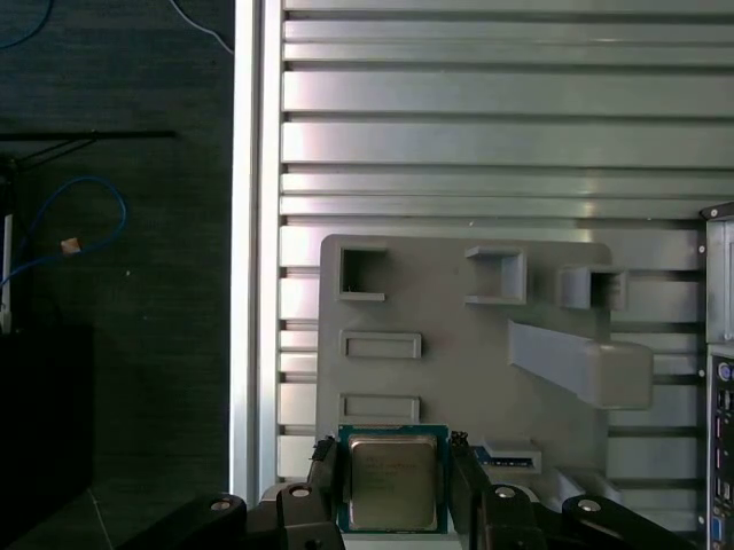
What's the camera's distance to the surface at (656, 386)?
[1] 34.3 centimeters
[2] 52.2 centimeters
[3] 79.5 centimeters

[1]

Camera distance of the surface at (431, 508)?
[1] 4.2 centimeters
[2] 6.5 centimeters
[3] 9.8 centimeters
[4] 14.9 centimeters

[4]

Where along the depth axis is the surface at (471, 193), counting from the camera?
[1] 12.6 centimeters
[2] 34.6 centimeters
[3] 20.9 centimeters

[2]

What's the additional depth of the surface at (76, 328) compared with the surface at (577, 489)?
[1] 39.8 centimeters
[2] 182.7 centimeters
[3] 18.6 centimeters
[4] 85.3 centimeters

[4]

